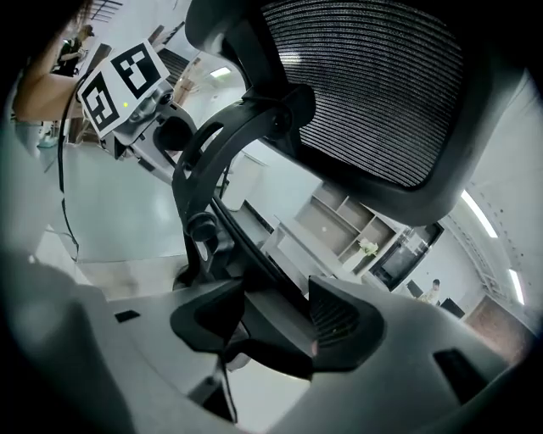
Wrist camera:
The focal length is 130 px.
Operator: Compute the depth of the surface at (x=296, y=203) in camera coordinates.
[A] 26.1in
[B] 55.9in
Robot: [B] 55.9in
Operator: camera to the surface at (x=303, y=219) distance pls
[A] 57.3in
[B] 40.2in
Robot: [A] 57.3in
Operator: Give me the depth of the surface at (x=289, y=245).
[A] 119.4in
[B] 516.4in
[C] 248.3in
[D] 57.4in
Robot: [D] 57.4in
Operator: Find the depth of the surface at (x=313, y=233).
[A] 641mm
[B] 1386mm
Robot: [B] 1386mm
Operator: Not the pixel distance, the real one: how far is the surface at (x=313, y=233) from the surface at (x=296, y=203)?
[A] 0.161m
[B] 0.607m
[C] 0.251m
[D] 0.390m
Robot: [D] 0.390m
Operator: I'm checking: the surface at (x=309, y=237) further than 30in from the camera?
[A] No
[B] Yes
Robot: [B] Yes
